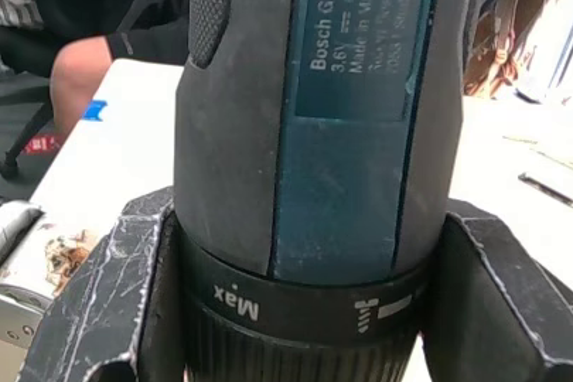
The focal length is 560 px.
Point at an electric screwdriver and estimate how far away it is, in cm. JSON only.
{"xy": [319, 123], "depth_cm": 6.2}
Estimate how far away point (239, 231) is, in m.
0.07
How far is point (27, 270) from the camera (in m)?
0.23
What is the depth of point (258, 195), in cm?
6.5
